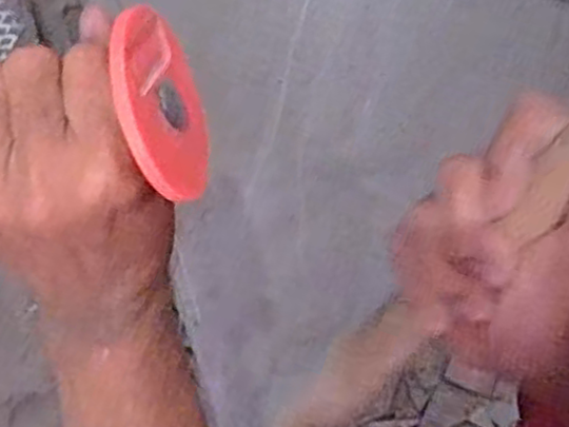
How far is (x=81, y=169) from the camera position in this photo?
0.27m

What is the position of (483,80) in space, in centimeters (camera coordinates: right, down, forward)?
(19.0, -12.7, 69.5)

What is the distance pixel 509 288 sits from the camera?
0.30 metres

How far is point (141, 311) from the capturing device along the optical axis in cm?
32.0

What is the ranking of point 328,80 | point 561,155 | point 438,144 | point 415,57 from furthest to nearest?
point 438,144
point 415,57
point 328,80
point 561,155

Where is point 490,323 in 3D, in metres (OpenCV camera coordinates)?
(0.085, 0.045, 0.308)

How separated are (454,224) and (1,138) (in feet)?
0.58

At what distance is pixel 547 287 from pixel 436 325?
0.172ft

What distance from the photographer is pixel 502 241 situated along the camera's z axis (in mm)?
297

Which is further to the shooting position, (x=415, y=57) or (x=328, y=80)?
(x=415, y=57)

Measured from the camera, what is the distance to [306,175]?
61.3 centimetres

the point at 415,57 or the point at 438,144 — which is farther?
the point at 438,144

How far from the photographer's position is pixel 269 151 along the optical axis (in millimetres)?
550

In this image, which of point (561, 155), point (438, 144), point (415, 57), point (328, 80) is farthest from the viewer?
point (438, 144)

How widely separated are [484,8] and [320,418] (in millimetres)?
418

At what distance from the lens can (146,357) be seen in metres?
0.32

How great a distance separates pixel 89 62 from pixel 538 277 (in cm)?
18.9

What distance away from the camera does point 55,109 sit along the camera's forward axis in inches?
10.70

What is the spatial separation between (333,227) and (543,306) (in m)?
0.41

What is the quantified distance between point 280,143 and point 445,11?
0.20 metres

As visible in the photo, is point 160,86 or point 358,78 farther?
point 358,78

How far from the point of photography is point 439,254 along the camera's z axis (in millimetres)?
306

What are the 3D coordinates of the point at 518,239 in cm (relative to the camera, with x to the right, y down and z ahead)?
(9.3, 1.0, 29.4)
